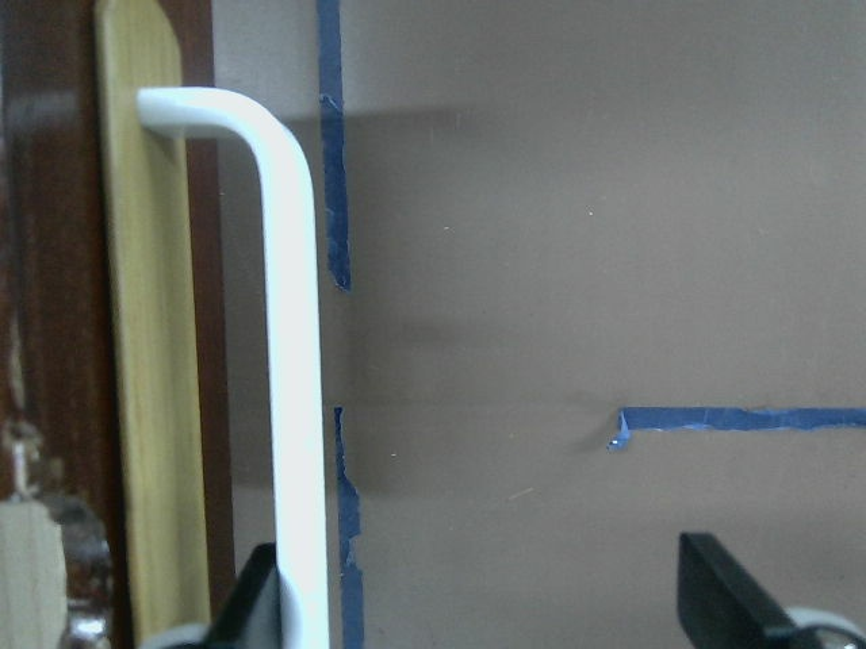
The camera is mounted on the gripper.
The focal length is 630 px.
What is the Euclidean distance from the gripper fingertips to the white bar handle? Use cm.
12.8 cm
